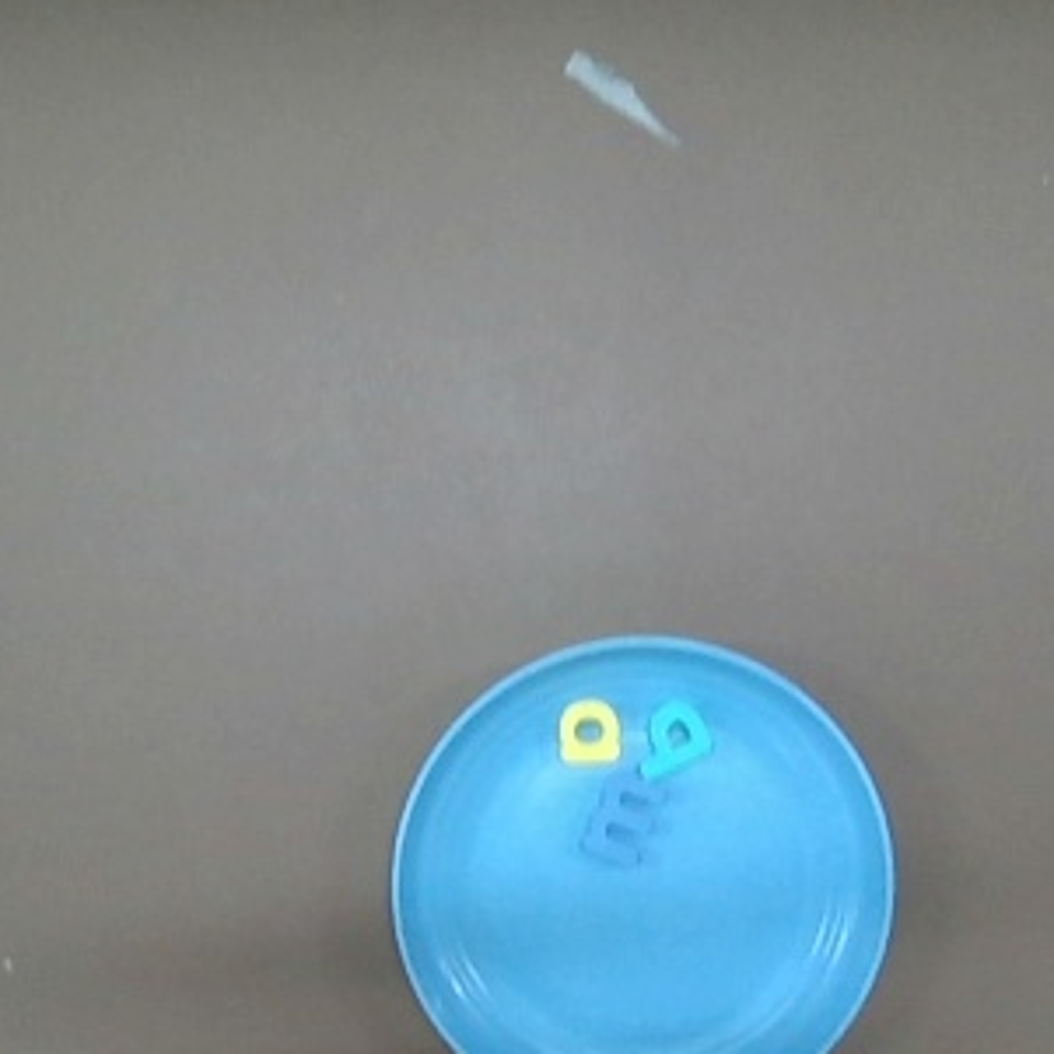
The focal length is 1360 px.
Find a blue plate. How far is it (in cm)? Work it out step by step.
Location: (642, 873)
Opposite edges: (393, 885), (891, 885)
Span in the image = 891 - 393 = 498 px
True span ≈ 19.6 cm
Depth = focal length · true span / span in the image = 1360 · 19.6 / 498 = 53.5 cm
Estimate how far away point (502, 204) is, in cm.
53.7
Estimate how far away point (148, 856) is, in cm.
55.6
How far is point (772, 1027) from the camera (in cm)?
55.1
